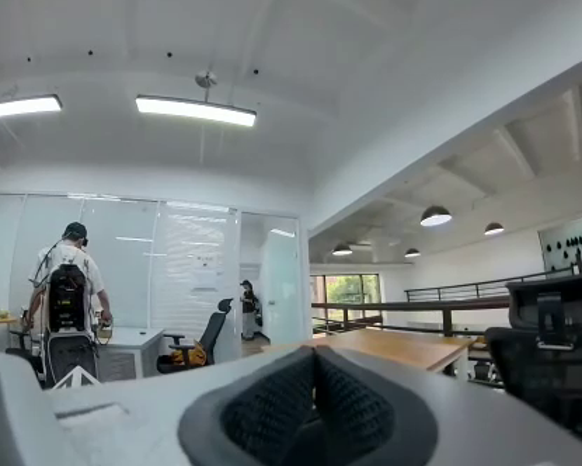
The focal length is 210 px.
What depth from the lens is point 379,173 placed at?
6.570 feet

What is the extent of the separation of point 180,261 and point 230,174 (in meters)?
1.47

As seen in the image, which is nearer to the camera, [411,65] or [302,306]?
[411,65]

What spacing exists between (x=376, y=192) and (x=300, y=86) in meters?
1.75

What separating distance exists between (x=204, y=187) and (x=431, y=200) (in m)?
5.58

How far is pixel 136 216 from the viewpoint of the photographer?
2547 millimetres

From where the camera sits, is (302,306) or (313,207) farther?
(313,207)

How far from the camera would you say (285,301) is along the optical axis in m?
3.31

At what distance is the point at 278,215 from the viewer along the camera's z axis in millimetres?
3250

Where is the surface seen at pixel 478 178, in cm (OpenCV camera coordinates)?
(464.9, -142.5, 399.1)

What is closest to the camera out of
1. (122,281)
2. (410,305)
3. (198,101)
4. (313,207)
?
(410,305)

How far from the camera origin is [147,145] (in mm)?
2835

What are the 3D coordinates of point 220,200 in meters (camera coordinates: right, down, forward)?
(-1.025, -0.481, 3.015)

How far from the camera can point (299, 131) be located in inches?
124.15

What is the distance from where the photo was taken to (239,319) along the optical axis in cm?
268.2

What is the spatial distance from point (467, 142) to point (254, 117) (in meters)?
1.94

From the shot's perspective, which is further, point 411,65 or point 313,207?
point 313,207

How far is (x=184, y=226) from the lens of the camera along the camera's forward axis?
2750mm

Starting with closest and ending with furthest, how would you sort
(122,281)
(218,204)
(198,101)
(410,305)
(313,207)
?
(410,305) → (198,101) → (122,281) → (218,204) → (313,207)

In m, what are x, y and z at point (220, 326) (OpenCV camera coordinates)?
(-0.768, 0.990, 2.108)

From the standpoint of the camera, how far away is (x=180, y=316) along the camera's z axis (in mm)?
2408

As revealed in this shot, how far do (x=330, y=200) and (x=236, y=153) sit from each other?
5.561 ft

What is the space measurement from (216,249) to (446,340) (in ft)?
8.97
